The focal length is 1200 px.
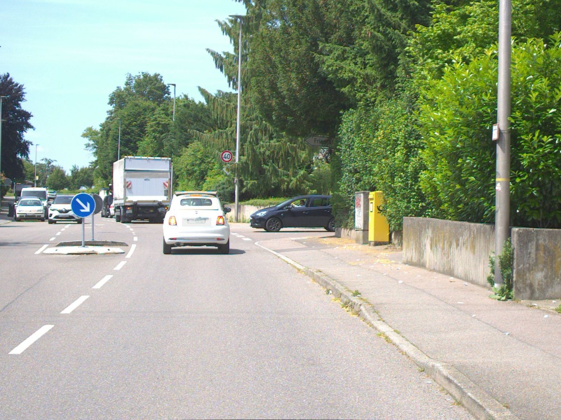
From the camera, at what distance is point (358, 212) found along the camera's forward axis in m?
33.6

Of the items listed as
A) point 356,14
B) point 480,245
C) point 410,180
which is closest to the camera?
point 480,245

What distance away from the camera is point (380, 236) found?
1181 inches

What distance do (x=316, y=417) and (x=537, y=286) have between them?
7518 millimetres

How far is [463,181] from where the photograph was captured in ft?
58.7

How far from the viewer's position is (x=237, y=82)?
65.1 metres

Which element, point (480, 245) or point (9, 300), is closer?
point (9, 300)

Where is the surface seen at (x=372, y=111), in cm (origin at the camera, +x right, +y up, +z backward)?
(224, 238, -2917)

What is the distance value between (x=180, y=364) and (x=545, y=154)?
659 centimetres

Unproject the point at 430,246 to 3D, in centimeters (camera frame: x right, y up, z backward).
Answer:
(265, -64, -2127)

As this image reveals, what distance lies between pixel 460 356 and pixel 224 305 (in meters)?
5.68

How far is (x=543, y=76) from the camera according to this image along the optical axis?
15.6 m

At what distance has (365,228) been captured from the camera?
1287 inches

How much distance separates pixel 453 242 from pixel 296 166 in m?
42.3

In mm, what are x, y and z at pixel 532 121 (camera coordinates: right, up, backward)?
(3218, 1128, -15387)

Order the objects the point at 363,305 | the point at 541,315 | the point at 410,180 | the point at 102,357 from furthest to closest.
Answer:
the point at 410,180
the point at 363,305
the point at 541,315
the point at 102,357

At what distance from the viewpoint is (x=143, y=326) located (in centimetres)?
1329

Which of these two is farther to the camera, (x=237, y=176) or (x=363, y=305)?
(x=237, y=176)

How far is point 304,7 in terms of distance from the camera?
3289 centimetres

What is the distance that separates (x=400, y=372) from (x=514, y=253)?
18.0ft

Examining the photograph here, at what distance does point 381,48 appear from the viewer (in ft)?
95.1

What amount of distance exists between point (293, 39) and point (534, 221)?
60.5 feet

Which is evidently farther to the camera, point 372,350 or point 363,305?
point 363,305
